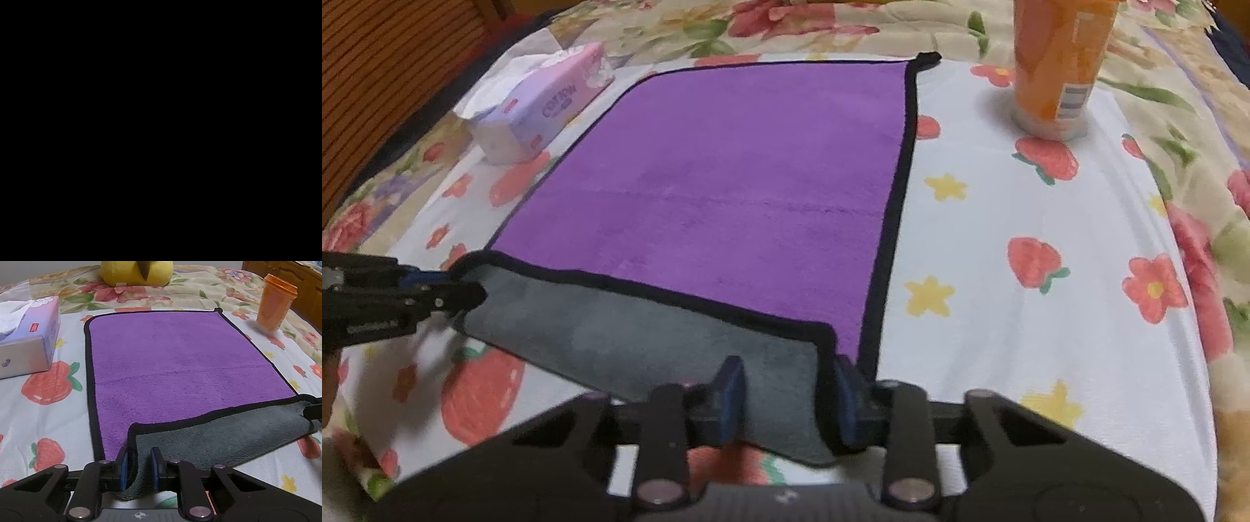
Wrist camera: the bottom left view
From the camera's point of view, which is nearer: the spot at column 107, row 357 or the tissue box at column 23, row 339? the tissue box at column 23, row 339
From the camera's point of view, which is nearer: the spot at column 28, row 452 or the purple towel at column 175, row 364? the spot at column 28, row 452
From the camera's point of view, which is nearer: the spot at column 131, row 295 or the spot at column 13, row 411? the spot at column 13, row 411
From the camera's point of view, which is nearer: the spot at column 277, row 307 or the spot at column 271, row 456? the spot at column 271, row 456
